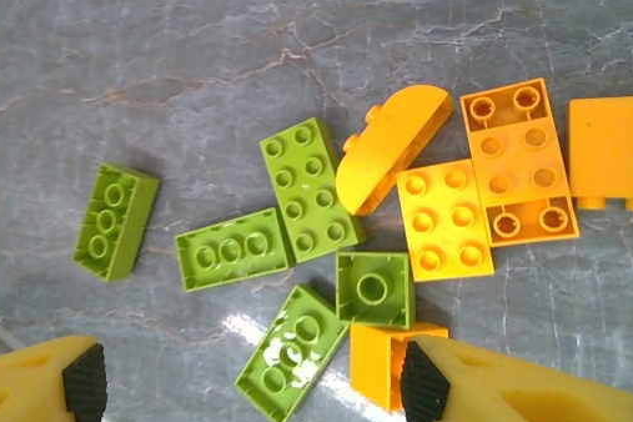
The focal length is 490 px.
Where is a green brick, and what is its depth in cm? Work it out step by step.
Location: (300, 342)
Edge pixels: (262, 338), (318, 373)
Size in the image = √((318 - 262)² + (373 - 338)²) = 66 px
Actual size ≈ 3.2 cm
Distance from the camera = focal length × actual size / size in the image = 490 × 3.2 / 66 = 23.8 cm
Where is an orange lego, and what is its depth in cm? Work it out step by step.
Location: (402, 126)
Edge pixels: (340, 200), (430, 86)
Size in the image = √((430 - 340)² + (200 - 86)²) = 145 px
Actual size ≈ 6.0 cm
Distance from the camera = focal length × actual size / size in the image = 490 × 6.0 / 145 = 20.3 cm
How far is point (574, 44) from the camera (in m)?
0.204
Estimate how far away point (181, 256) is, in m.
0.270
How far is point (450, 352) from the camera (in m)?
0.081
